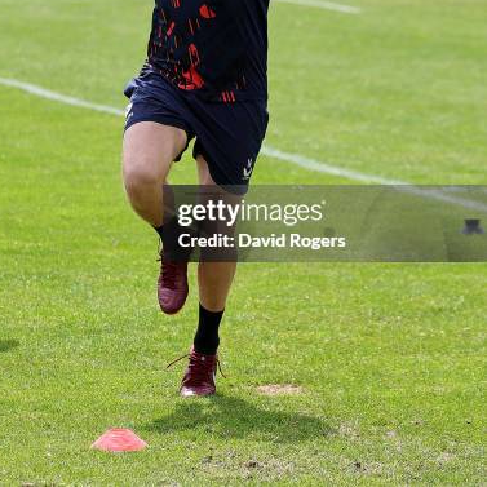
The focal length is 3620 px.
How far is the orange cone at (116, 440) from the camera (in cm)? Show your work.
Endpoints: (91, 445), (147, 445)
True size ≈ 21.2 cm
Size in pixels = 147 - 91 = 56 px
Distance = focal length * true size / size in pixels = 3620 * 21.2 / 56 = 1370.4 cm
